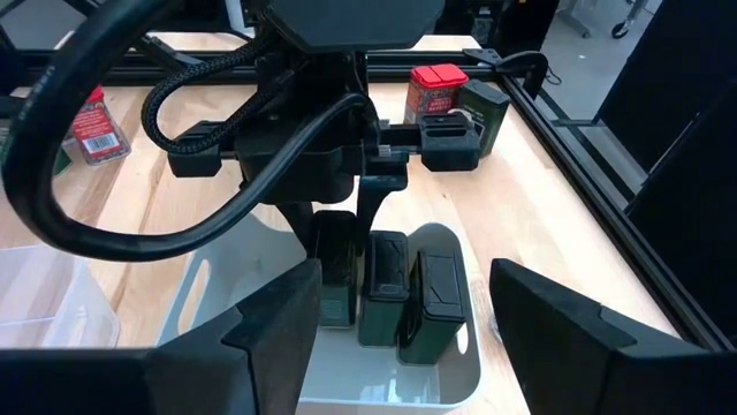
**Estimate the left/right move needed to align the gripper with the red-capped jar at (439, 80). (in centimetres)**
7.2 centimetres to the right

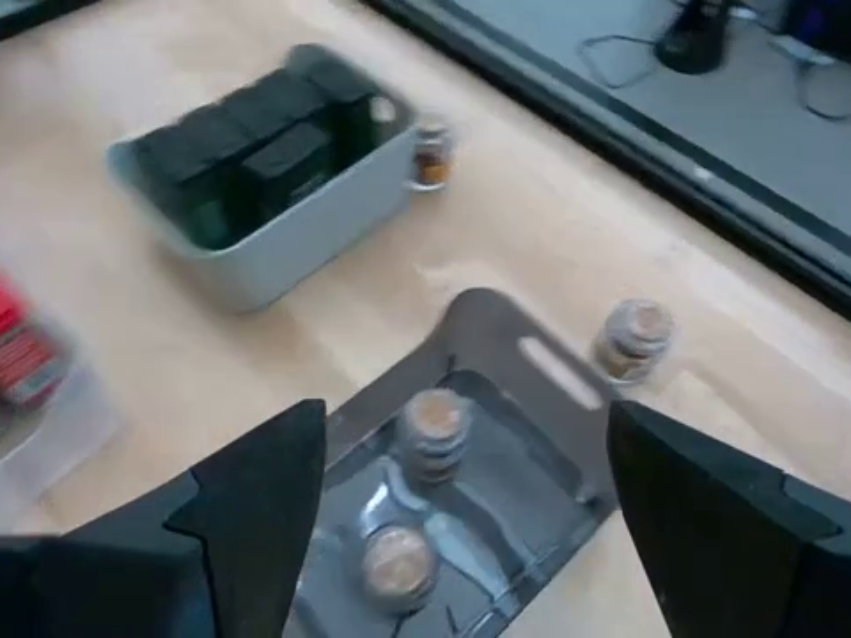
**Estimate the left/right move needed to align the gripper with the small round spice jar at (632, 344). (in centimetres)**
12.2 centimetres to the right

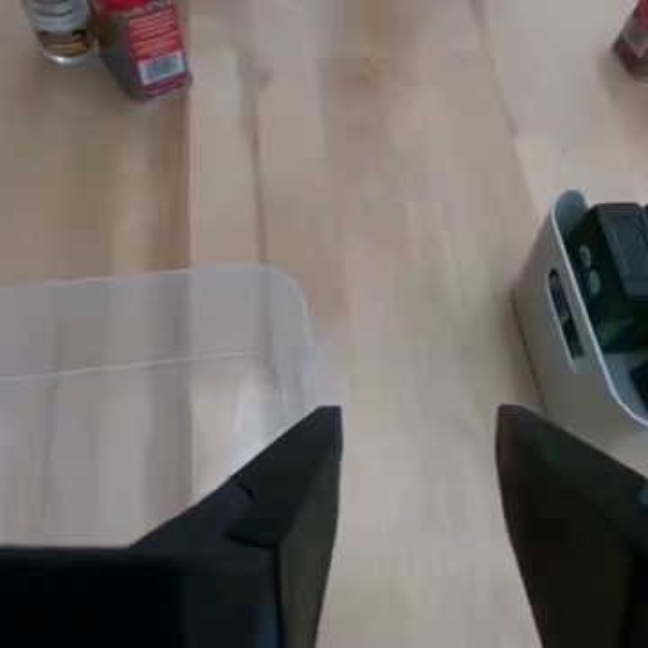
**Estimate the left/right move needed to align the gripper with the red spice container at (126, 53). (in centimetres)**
16.2 centimetres to the left

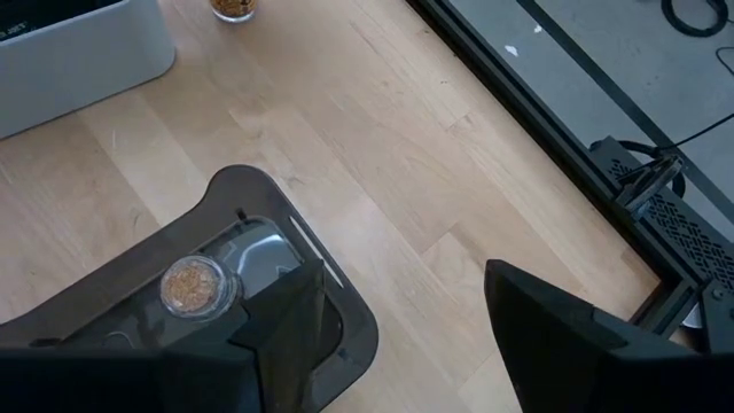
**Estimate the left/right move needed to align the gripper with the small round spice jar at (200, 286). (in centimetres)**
10.8 centimetres to the left

